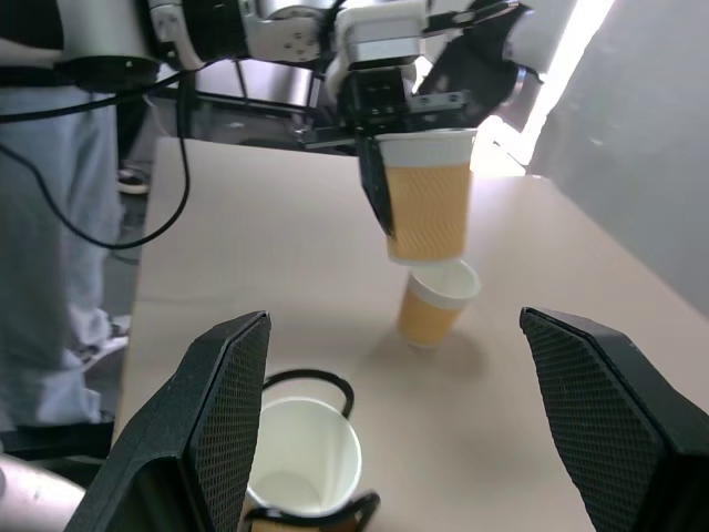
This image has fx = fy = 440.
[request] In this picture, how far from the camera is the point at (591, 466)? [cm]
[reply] 8
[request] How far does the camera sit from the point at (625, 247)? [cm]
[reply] 79
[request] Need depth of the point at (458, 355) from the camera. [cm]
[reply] 46
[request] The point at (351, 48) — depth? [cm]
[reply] 25
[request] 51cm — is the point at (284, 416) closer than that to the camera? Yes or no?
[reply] Yes.
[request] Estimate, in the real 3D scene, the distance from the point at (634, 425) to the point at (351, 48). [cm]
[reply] 24
